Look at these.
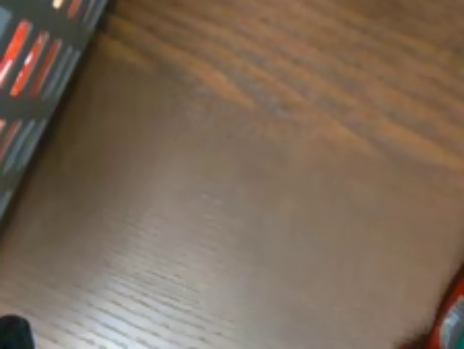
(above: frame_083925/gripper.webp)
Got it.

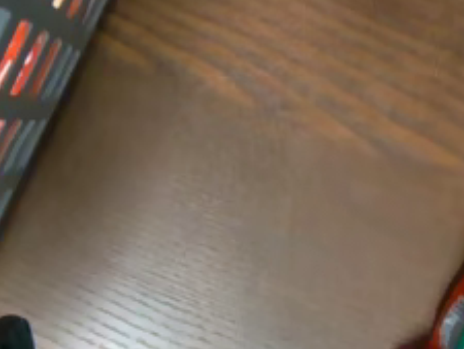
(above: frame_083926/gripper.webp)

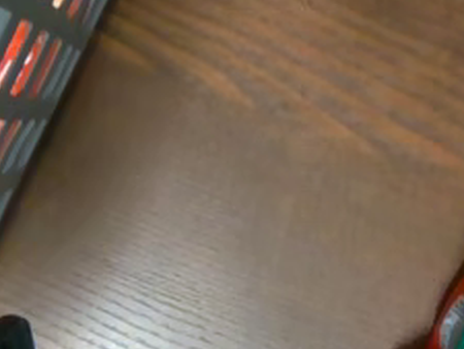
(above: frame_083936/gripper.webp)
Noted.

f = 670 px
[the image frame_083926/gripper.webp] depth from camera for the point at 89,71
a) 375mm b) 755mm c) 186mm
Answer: a
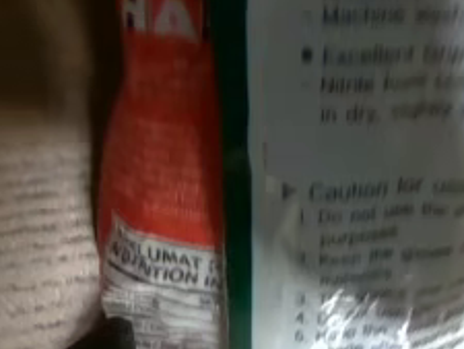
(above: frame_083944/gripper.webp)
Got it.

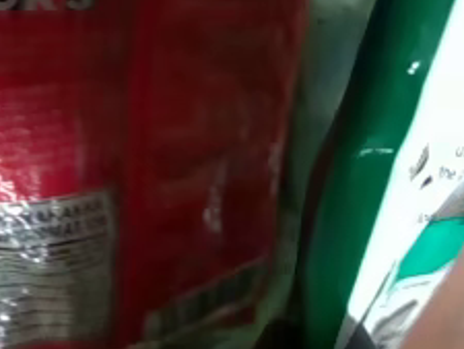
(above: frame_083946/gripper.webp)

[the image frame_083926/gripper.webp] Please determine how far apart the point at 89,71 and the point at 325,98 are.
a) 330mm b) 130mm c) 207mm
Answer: b
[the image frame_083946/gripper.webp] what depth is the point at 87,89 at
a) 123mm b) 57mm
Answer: a
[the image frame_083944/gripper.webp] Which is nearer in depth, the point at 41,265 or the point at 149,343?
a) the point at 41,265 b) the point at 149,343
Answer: b
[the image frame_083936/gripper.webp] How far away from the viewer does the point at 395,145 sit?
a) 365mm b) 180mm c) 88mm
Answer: a
